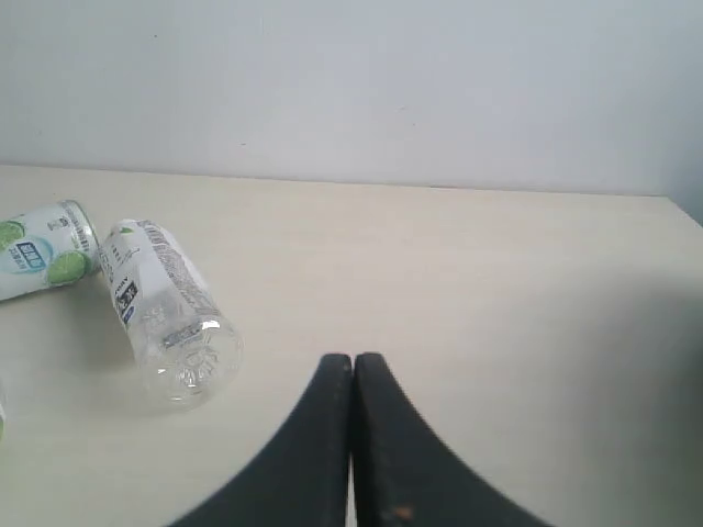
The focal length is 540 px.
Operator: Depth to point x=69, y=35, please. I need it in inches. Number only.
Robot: 24
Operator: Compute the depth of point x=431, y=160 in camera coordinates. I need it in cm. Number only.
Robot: 68
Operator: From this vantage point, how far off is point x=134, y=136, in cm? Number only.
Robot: 68
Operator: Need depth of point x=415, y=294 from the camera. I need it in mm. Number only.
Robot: 501
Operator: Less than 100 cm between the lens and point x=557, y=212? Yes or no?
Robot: Yes
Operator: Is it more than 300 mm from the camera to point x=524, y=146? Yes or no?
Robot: Yes
